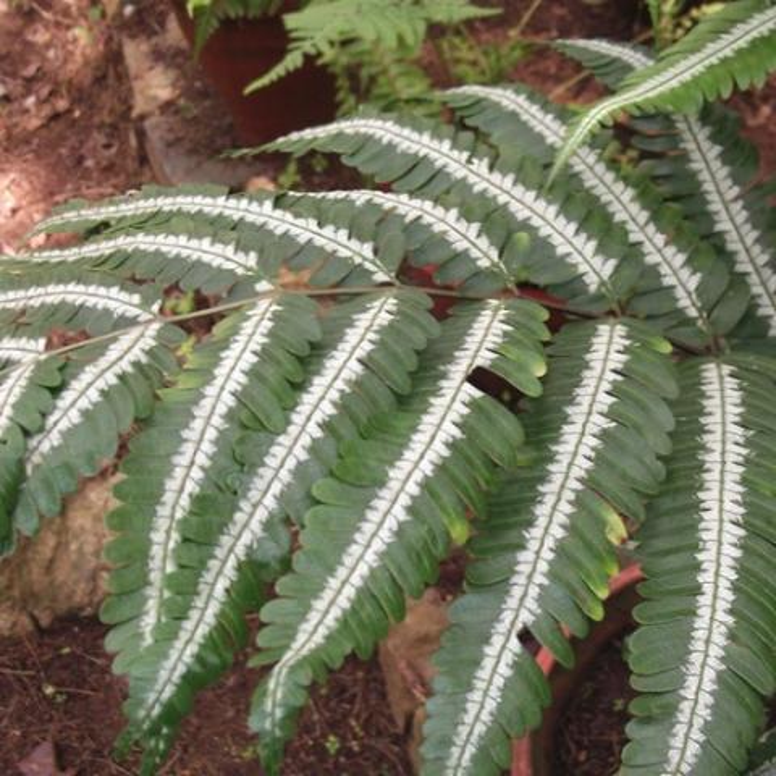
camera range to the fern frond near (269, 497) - 54.9 centimeters
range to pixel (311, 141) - 66.4 centimeters
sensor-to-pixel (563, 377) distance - 58.8 centimeters
